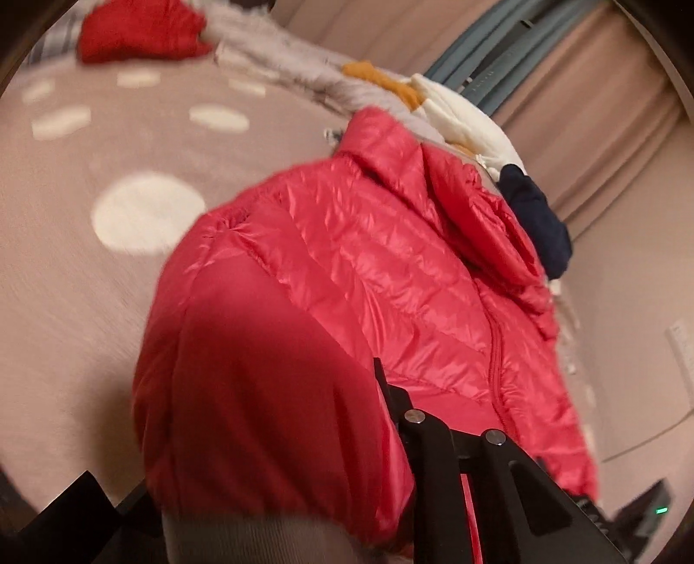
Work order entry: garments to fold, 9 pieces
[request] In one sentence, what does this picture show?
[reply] It shows a wrist or gripper camera's view of a puffy jacket laid out on a spotted bed cover, with other clothing or fabric behind it.
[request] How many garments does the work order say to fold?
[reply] The work order says to fold 9 pieces.
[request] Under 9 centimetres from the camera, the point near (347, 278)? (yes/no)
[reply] No.
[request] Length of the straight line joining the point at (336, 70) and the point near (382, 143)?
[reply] 71.7 centimetres.
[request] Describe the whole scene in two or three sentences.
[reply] A shiny quilted jacket lies on a bed covered with a beige blanket that has pale spots. More clothes or fabrics are piled along the far side of the bed, with curtains behind them. Black gripper parts are visible at the bottom of the view.
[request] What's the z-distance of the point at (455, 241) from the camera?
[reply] 25.7 centimetres.
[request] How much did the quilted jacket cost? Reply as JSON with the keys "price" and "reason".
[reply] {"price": null, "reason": "The photo does not show what the jacket cost."}
